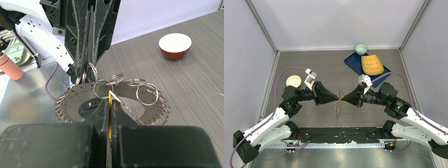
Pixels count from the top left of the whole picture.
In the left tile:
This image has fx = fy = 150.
deeper of the spot at pixel (210,56) and the spot at pixel (147,101) = spot at pixel (210,56)
Distance (the spot at pixel (116,70), the spot at pixel (210,56)) (inches) = 14.4
greater camera distance (the spot at pixel (8,17), the spot at pixel (81,105)) = spot at pixel (8,17)
estimated 3D distance, the spot at pixel (8,17) to the spot at pixel (210,104) (inches) = 25.2
distant one of the spot at pixel (210,104), the spot at pixel (116,70) = spot at pixel (116,70)
Distance (the spot at pixel (81,105), the spot at pixel (147,101)) (inches) = 3.0
